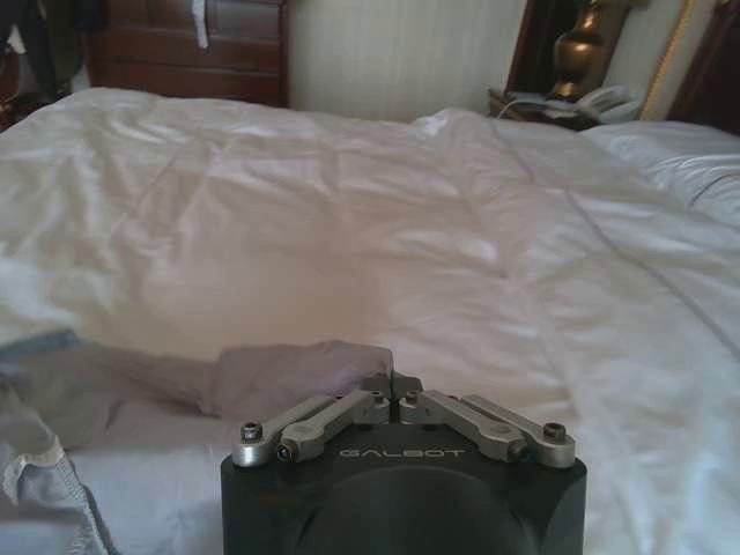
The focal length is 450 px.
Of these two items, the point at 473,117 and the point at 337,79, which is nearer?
the point at 473,117

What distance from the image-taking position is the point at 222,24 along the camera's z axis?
8.420ft

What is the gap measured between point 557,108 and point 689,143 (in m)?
0.72

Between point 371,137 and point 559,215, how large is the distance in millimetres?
712

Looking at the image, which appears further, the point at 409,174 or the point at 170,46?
the point at 170,46

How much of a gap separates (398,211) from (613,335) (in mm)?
460

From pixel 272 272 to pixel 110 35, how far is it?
2688 mm

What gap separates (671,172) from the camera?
123.1 centimetres

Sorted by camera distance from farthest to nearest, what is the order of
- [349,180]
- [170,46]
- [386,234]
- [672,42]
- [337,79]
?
1. [337,79]
2. [170,46]
3. [672,42]
4. [349,180]
5. [386,234]

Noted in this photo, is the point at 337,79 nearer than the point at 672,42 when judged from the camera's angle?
No

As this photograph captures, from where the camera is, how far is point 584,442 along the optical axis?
448mm

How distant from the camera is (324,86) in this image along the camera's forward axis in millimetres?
3262

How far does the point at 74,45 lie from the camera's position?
8.260 ft

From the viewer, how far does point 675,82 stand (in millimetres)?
1774

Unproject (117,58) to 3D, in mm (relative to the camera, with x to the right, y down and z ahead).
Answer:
(-1442, -1300, 2620)

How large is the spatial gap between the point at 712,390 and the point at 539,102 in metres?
1.87

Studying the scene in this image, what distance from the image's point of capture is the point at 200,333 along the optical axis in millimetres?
550

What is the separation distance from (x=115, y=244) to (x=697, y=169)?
1.38 metres

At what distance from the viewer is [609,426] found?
0.44m

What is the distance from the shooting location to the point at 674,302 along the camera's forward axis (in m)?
0.57

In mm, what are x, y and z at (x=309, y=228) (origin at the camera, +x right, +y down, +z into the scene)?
(-96, -92, 793)

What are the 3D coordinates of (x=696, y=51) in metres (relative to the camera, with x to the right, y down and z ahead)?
(1.193, -0.824, 1.613)

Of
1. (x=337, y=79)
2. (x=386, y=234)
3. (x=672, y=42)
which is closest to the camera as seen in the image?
(x=386, y=234)
